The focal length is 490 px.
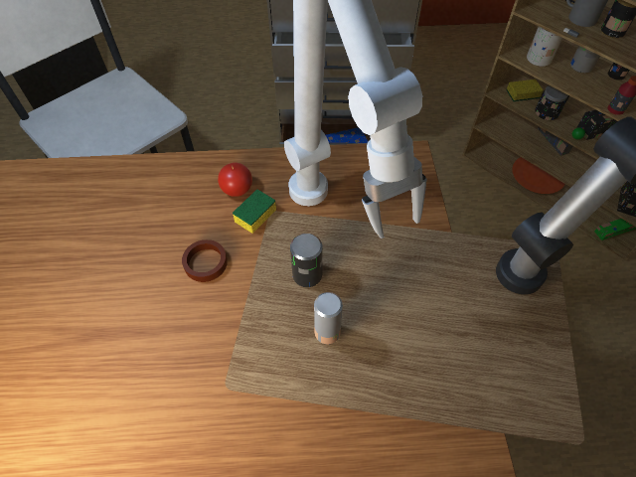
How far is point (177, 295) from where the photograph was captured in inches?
42.23

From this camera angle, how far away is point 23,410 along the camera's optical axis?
36.83 inches

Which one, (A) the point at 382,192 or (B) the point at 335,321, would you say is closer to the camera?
(A) the point at 382,192

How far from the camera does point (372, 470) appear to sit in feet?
2.87

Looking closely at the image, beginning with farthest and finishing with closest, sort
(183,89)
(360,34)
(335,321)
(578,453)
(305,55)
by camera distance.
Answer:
1. (183,89)
2. (578,453)
3. (335,321)
4. (305,55)
5. (360,34)

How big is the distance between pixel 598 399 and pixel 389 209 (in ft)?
3.38

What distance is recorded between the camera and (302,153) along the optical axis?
1.07 m

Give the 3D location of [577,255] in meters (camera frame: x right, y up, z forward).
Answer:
(1.011, -0.068, 1.913)

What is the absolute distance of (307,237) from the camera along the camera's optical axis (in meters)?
1.01

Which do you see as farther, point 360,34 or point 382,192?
point 382,192

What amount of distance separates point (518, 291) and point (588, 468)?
81.8 centimetres

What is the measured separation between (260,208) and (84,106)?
96.5 centimetres

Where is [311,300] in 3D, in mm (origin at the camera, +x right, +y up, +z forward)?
(-14, -135, 1065)

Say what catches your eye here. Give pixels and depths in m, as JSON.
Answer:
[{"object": "can", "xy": [328, 317], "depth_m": 0.900}, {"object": "sponge", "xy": [254, 211], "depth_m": 1.154}]

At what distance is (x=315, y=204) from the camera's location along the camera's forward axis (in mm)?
1205

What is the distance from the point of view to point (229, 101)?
7.936ft

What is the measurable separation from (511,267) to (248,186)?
631 millimetres

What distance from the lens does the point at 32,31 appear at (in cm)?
154.1
